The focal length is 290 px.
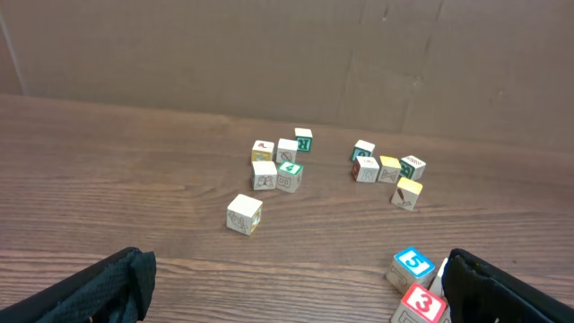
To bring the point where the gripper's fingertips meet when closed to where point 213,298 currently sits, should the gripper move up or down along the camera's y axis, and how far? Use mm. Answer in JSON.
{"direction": "down", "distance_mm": 87}

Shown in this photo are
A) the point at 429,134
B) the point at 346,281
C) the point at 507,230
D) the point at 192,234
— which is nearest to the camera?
the point at 346,281

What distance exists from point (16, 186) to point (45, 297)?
1.300 feet

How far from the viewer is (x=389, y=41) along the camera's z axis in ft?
1.834

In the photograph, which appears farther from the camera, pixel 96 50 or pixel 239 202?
pixel 96 50

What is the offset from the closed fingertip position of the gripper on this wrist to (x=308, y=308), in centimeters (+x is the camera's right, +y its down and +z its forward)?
(2.0, 9.8, 16.7)

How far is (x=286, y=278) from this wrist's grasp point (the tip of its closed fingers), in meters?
0.206

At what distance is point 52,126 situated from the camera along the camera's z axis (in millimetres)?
484

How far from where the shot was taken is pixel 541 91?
61.4 centimetres

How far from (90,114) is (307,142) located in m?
0.407

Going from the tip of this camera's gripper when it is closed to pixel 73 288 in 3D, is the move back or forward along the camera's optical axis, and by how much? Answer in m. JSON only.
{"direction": "back", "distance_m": 0.029}

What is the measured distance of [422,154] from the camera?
1.872ft

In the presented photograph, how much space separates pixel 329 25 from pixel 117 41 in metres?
0.402

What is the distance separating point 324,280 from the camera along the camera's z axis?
0.951ft

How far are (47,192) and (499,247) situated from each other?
22.07 inches

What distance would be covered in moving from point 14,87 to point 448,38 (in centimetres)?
87.0

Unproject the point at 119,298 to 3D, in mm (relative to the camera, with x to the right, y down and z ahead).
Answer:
(-47, 38, 80)

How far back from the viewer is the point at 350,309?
266mm

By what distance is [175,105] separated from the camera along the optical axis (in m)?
0.615

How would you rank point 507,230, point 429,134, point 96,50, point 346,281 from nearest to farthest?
point 346,281, point 507,230, point 96,50, point 429,134

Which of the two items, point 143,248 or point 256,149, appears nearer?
point 143,248

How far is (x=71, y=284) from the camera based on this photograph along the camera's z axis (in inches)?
2.65

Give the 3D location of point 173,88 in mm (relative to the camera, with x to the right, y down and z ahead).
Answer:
(-235, -152, 596)

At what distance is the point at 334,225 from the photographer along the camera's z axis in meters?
0.362

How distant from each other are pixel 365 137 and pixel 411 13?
244 millimetres

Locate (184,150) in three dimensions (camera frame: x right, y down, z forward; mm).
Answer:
(-167, -19, 470)

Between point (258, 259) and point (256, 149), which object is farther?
point (256, 149)
